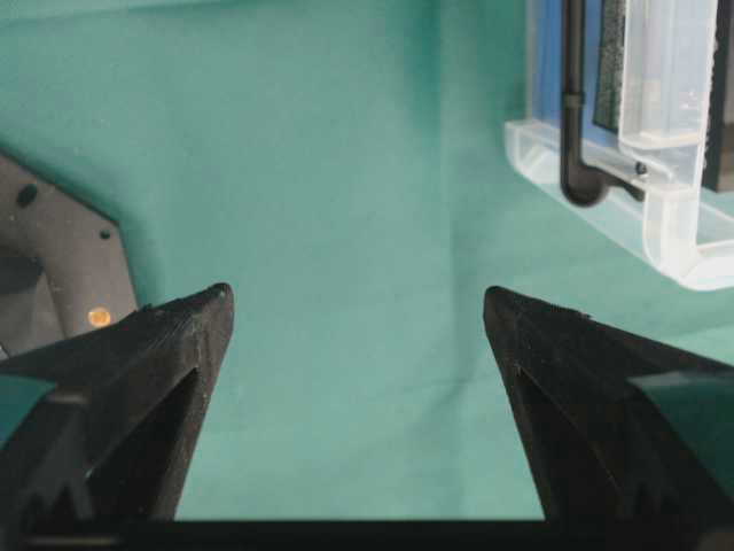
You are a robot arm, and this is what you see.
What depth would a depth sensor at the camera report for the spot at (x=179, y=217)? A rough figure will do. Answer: about 401 millimetres
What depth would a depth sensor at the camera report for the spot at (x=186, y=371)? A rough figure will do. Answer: about 136 millimetres
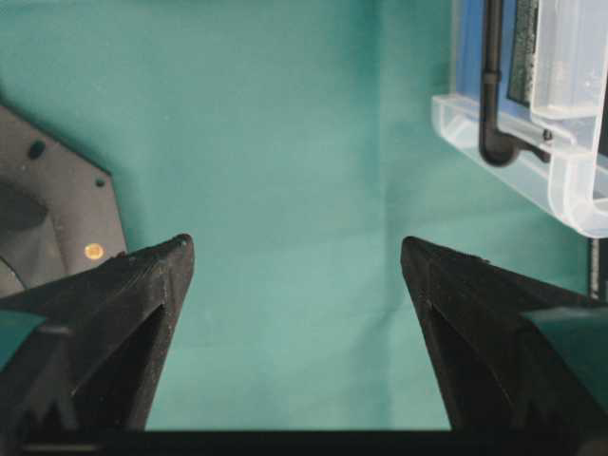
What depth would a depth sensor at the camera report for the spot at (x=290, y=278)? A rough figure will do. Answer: about 452 millimetres
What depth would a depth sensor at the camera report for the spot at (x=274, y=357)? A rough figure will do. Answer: about 477 millimetres
